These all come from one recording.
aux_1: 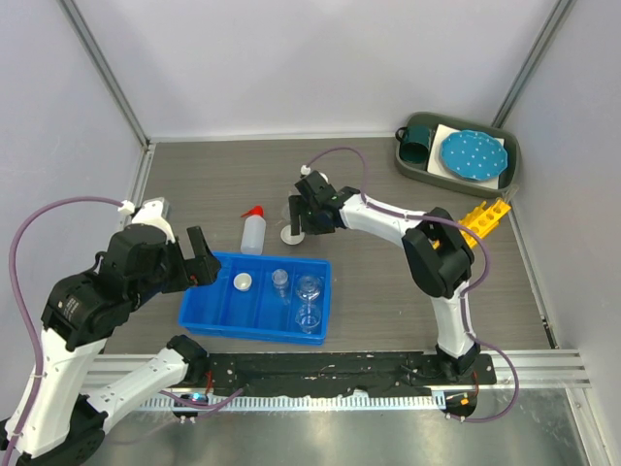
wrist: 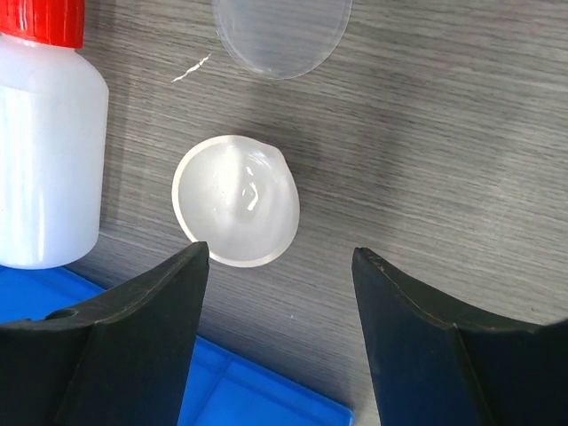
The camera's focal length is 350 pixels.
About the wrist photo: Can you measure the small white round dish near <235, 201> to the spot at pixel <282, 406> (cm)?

They're about 12.4 centimetres apart.

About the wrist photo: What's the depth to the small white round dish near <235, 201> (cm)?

I'd estimate 17.3 centimetres.

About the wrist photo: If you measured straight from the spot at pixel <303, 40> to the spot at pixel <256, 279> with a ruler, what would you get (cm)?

Looks like 12.9 centimetres.

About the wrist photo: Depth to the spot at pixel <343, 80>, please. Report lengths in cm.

15.5 centimetres, roughly.

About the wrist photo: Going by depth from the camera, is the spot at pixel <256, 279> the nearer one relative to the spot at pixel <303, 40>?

nope

